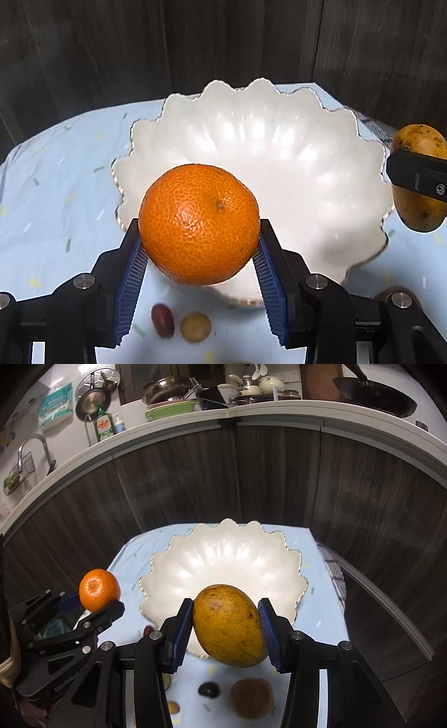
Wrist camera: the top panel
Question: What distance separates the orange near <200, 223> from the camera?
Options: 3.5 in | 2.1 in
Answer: 3.5 in

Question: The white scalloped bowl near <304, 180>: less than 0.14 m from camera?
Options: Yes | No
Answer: No

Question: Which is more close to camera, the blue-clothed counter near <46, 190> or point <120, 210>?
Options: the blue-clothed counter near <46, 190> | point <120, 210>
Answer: point <120, 210>

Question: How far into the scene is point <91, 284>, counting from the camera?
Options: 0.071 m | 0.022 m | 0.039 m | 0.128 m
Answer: 0.071 m

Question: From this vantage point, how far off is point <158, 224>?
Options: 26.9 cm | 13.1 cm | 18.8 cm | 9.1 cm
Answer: 9.1 cm

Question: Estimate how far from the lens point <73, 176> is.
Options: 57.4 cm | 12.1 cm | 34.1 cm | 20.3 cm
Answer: 34.1 cm

